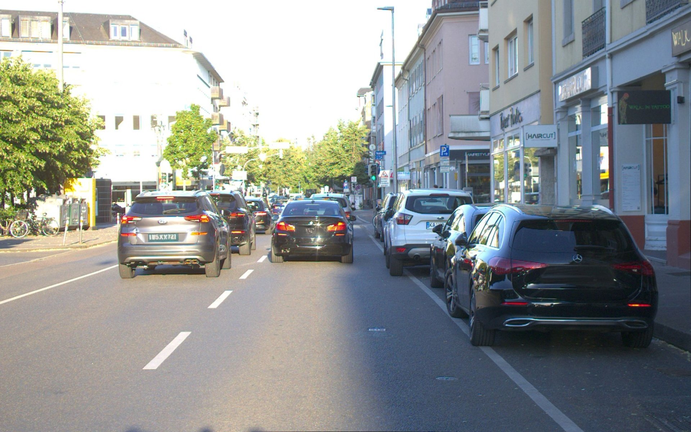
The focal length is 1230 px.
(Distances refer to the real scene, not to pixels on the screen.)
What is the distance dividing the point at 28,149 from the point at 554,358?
41.0 m

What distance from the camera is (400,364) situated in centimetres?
1167

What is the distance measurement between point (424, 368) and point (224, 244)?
12.0m

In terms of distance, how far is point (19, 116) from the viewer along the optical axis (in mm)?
48511

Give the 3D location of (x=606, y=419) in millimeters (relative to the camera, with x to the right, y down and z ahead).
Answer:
(1858, 1452, 8687)

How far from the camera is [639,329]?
11591 millimetres

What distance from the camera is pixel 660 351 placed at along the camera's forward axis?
12568 mm

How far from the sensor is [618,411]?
8.99 meters

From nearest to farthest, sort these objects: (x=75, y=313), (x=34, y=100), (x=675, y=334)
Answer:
(x=675, y=334) → (x=75, y=313) → (x=34, y=100)

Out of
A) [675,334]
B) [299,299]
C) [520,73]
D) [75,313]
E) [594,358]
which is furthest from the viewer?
[520,73]

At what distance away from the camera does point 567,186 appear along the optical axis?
3338cm

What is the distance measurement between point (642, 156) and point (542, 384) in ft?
55.1

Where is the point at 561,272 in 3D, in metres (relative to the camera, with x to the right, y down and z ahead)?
(2.05, 0.57, 11.58)

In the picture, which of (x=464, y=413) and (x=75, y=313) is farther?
(x=75, y=313)

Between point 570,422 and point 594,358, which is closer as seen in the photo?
point 570,422

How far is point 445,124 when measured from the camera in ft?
239

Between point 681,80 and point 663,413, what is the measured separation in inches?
557

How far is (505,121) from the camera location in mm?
45481

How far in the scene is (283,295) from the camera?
19.0 m

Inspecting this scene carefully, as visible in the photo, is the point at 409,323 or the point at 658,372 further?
the point at 409,323

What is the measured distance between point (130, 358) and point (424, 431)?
4474 millimetres

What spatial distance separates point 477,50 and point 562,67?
98.2 feet

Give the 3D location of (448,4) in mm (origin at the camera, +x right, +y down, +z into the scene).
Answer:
(6348, -12412, 74244)
